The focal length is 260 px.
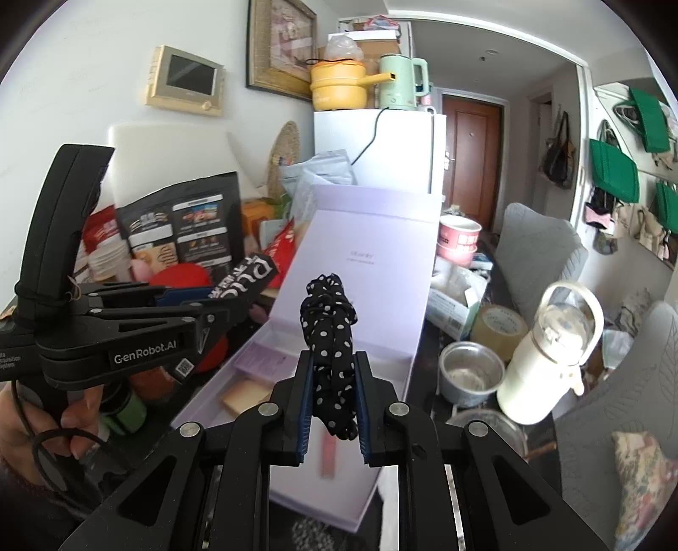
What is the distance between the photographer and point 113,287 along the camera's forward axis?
0.133 meters

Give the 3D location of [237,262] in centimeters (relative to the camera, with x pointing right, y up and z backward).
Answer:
(-16.1, 4.5, -41.8)

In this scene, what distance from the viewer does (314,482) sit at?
0.225 m

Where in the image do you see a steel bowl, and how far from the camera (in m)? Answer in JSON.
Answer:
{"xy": [470, 373], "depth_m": 0.339}

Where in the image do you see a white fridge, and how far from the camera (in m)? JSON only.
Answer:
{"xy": [382, 148], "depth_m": 0.847}

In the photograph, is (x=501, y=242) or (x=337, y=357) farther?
(x=501, y=242)

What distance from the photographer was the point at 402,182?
90.1 cm

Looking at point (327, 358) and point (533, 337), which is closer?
point (327, 358)

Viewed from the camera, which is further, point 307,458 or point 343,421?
point 307,458

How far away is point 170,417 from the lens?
0.282 m

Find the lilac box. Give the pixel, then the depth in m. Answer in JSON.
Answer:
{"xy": [390, 368], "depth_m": 0.343}

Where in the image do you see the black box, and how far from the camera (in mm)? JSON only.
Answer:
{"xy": [244, 282], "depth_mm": 190}

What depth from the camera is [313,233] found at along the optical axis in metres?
0.444

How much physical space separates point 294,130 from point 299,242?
1.333 feet

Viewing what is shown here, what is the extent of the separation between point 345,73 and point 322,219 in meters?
0.702

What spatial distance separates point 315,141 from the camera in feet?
3.006

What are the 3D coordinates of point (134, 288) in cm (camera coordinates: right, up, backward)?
(-14.4, 0.1, -15.0)

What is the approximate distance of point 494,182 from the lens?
296.2cm

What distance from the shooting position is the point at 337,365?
0.109 meters

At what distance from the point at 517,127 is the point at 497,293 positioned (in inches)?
123.74

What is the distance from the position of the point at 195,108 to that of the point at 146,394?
59.0 centimetres
